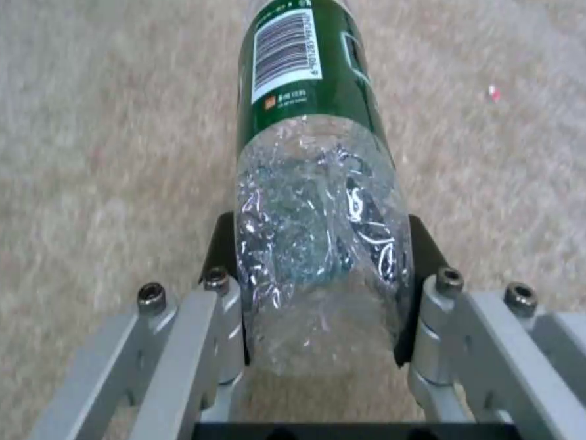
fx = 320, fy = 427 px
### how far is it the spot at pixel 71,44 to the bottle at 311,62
Straight line: 18.8 cm.

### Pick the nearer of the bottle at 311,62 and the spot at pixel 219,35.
Going with the bottle at 311,62.

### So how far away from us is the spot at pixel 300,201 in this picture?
Roughly 9.0 cm from the viewpoint.

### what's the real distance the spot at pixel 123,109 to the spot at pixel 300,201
About 15.0 cm apart.

